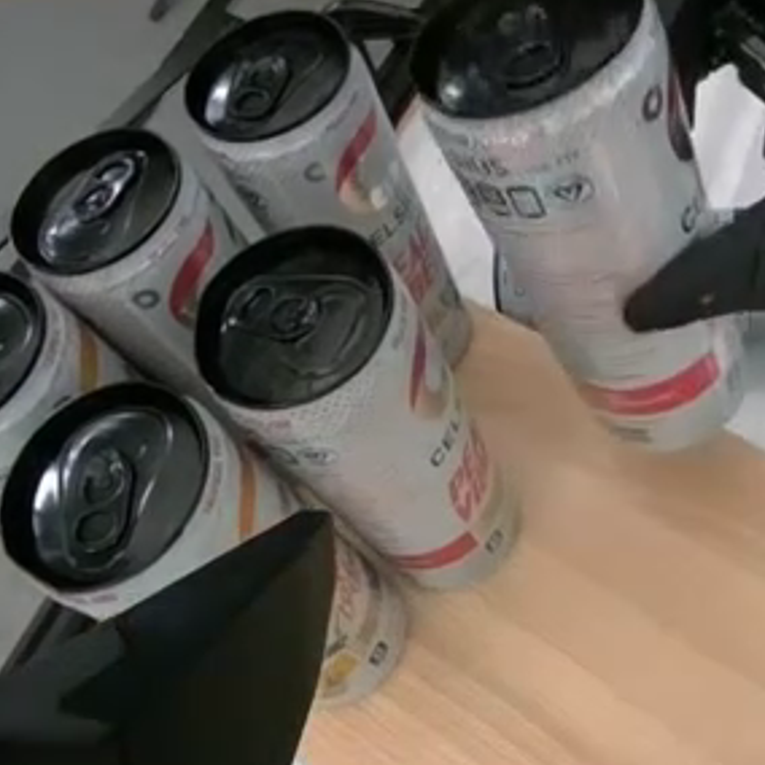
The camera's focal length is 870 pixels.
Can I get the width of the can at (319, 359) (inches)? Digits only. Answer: 2.0
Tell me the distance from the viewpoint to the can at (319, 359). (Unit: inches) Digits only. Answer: 8.3
